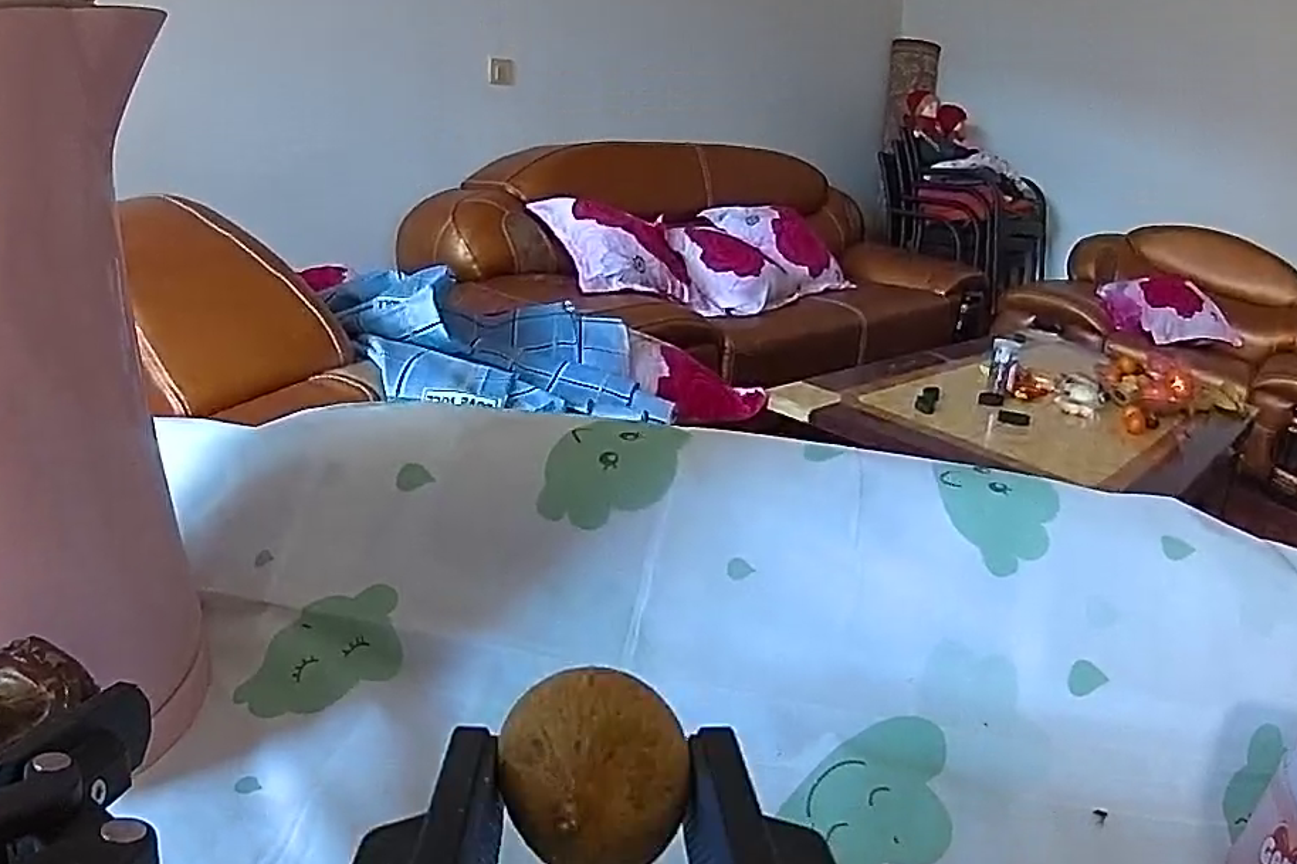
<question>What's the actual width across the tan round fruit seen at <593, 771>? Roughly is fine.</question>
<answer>3 cm.</answer>
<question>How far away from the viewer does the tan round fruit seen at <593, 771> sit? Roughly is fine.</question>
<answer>11 cm.</answer>
